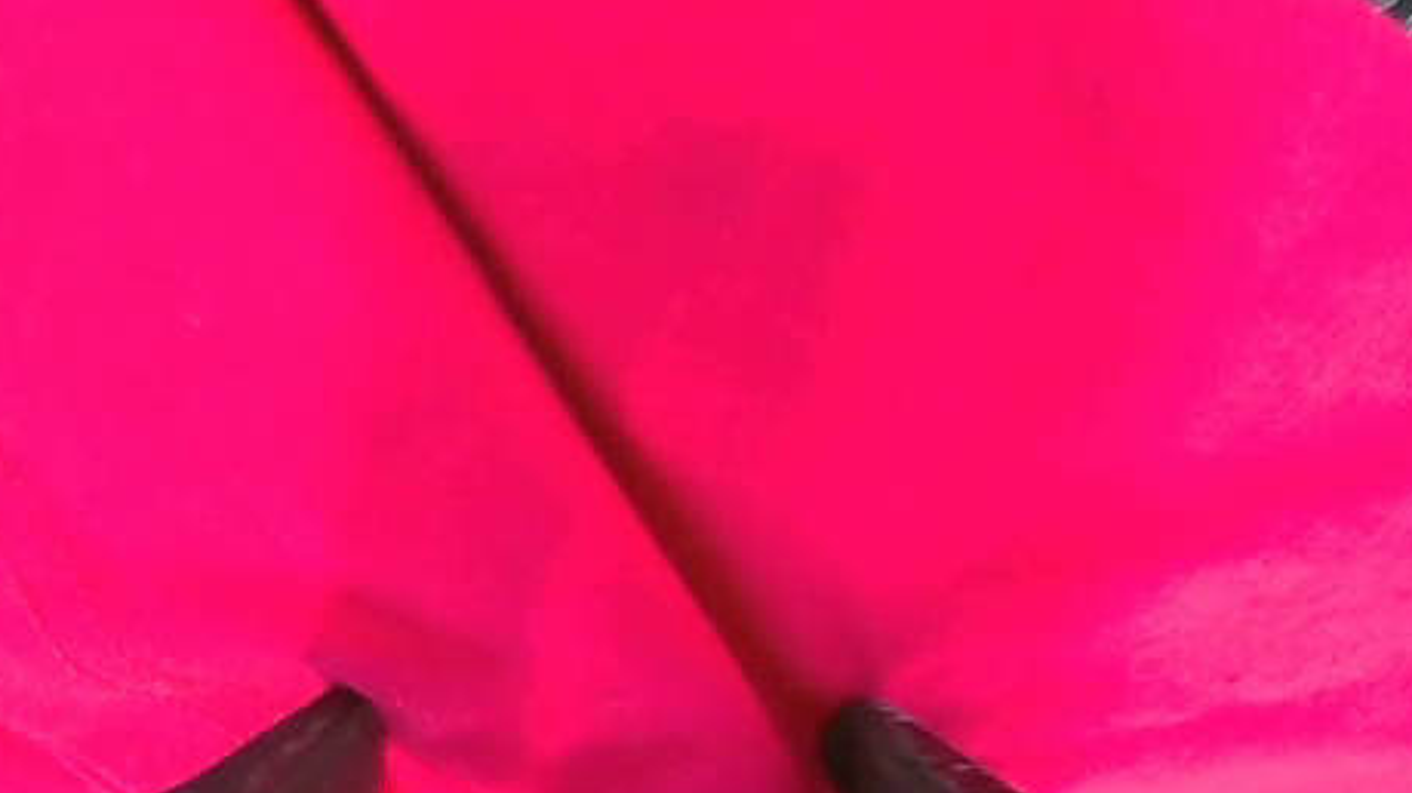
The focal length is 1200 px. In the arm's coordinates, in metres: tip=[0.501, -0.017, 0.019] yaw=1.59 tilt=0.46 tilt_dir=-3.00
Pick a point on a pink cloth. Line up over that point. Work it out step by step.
Pink cloth: pixel (1065, 342)
Spot straight below the gripper: (607, 726)
Offset right in the picture ~ 0.048 m
Offset up in the picture ~ 0.050 m
Picture right, in the arm's axes = (cos(yaw), sin(yaw)) = (cos(1.59), sin(1.59)) = (-0.019, 1.000)
Picture up, in the arm's axes = (-sin(yaw), cos(yaw)) = (-1.000, -0.019)
Move = offset right * picture right + offset up * picture up = 0.048 * (-0.019, 1.000) + 0.050 * (-1.000, -0.019) = (-0.051, 0.047) m
New position = tip + move = (0.501, -0.017) + (-0.051, 0.047) = (0.450, 0.030) m
Distance to move = sqrt((-0.051)**2 + 0.047**2) = 0.069 m
Lined up already (within 0.02 m)? 0.069 >= 0.02, so no
